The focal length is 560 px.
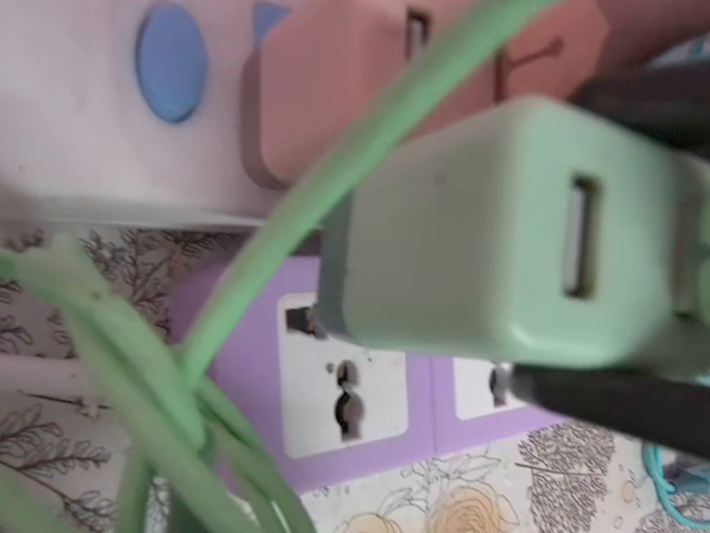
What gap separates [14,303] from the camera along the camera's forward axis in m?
0.12

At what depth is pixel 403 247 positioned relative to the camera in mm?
67

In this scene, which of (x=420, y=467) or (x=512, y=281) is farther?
(x=420, y=467)

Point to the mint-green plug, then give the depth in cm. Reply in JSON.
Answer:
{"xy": [503, 238], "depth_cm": 5.4}

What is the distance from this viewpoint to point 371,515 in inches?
6.45

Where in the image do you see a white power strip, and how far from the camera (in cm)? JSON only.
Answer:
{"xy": [71, 74], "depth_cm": 10.0}

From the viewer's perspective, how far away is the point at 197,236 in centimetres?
14.0

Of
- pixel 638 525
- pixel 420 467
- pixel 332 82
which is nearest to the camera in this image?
pixel 332 82

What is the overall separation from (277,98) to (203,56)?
2.3 centimetres

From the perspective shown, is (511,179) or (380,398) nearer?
(511,179)

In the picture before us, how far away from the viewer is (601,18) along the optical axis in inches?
3.01

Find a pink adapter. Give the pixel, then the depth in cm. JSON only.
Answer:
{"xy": [338, 66], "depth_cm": 8.3}

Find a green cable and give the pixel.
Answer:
(71, 410)

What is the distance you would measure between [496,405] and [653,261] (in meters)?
0.10

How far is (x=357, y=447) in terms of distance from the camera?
12.7cm

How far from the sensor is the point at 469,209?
0.06 metres

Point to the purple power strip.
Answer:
(245,342)

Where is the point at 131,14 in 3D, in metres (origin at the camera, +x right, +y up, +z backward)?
(-0.041, 0.043, -0.107)

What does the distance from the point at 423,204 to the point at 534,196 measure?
0.046 feet

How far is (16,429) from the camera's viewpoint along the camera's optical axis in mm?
117

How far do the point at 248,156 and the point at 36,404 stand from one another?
68 millimetres

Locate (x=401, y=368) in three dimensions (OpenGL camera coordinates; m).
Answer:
(0.011, -0.024, -0.135)
